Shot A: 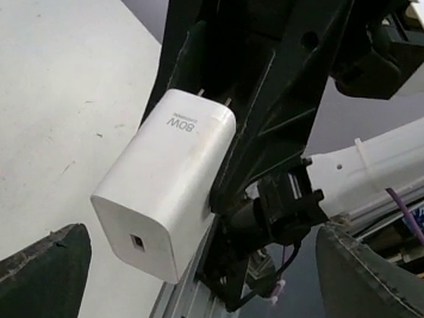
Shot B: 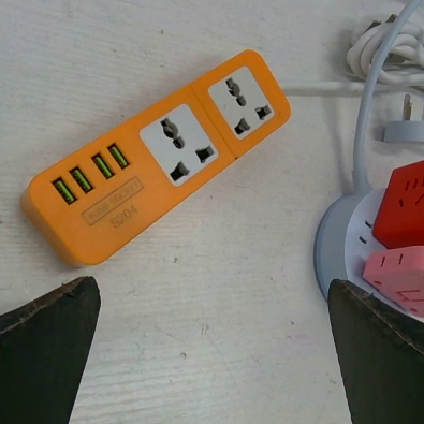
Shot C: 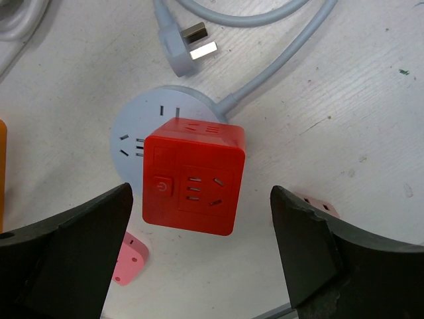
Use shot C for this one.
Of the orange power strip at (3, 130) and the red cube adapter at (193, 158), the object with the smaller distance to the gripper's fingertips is the red cube adapter.
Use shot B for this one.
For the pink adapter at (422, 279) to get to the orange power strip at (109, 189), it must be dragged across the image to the left.
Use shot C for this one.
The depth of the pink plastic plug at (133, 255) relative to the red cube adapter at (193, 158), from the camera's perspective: farther.
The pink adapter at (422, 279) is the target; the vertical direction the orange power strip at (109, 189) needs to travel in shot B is down.
